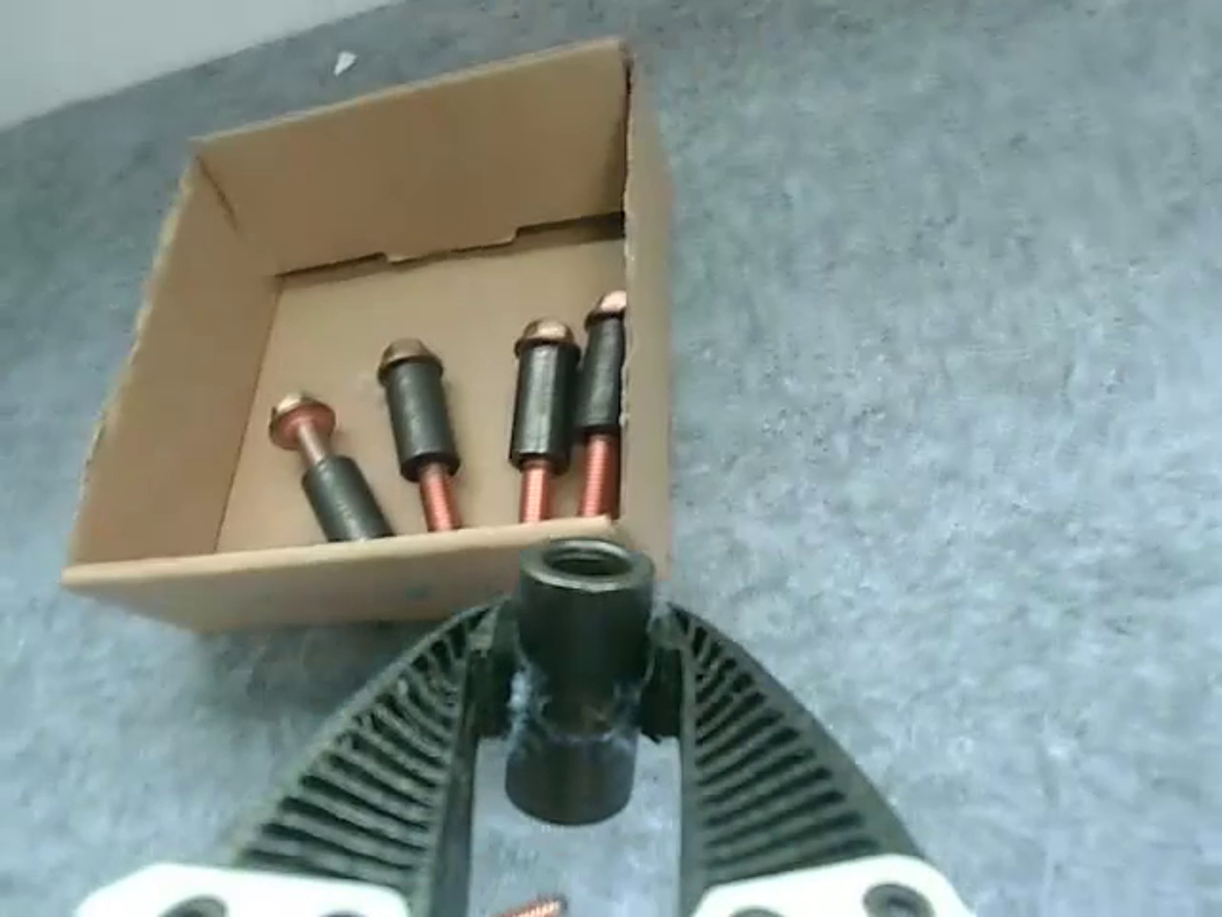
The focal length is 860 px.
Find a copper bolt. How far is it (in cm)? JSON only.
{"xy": [302, 421], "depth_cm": 27.1}
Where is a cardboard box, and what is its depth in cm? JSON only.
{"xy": [447, 211], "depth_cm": 29.0}
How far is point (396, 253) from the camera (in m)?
0.304
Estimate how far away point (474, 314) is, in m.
0.290
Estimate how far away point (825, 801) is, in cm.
8.6
